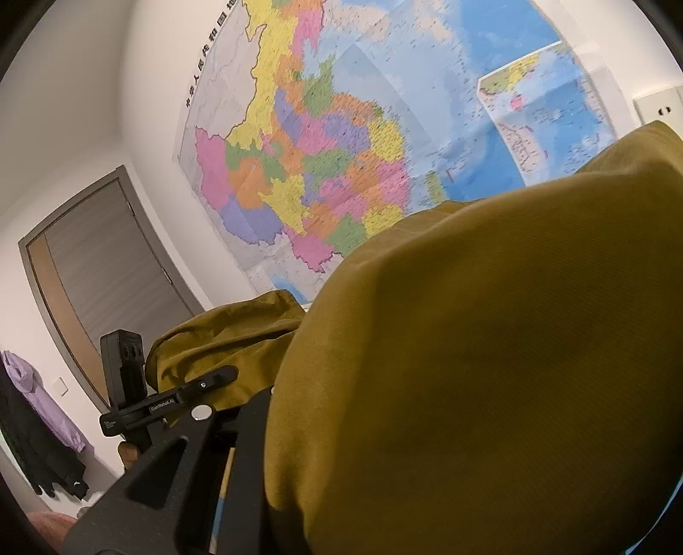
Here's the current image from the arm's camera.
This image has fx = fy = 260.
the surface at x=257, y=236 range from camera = 0.622 metres
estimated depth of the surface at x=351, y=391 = 0.061 metres
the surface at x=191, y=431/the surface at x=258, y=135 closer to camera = the surface at x=191, y=431
